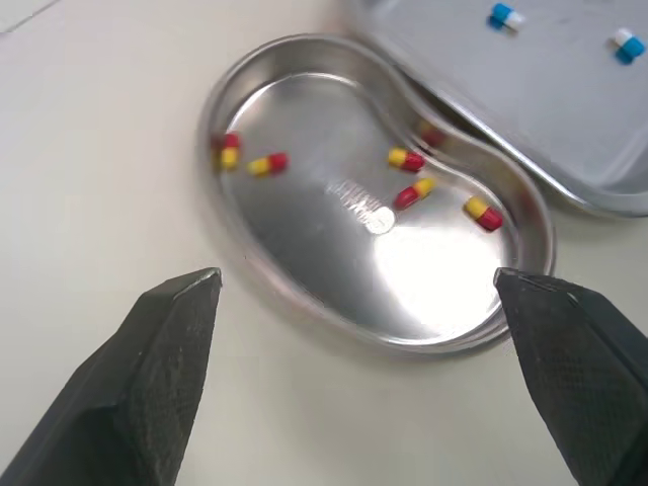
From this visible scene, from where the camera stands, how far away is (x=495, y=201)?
0.20 meters

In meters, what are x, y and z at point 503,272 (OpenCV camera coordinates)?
(0.044, 0.008, 0.101)

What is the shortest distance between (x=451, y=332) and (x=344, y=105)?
0.13m

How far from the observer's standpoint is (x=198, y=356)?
84mm

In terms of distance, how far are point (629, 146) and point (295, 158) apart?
7.10 inches

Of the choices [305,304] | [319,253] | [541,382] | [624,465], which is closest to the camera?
[624,465]

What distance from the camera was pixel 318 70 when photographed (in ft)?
0.70

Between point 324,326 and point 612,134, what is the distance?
192 mm

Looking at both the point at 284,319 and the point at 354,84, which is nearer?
the point at 284,319

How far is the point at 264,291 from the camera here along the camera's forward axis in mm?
178

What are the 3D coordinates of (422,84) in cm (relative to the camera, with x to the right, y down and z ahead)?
(4.6, -7.8, 19.6)

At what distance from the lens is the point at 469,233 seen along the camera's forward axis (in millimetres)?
197

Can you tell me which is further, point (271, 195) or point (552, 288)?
point (271, 195)

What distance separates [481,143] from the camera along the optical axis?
19.1cm

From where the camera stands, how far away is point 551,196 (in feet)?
0.66

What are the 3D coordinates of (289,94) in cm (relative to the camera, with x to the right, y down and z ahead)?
(-2.1, -7.9, 21.4)

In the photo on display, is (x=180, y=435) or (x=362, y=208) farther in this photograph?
(x=362, y=208)

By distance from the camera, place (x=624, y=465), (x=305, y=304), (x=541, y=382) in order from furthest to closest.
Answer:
(x=305, y=304)
(x=541, y=382)
(x=624, y=465)

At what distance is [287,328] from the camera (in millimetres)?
175

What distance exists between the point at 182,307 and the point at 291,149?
0.15 m

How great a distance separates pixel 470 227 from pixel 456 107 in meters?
0.06

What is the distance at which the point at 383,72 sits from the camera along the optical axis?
0.20 meters
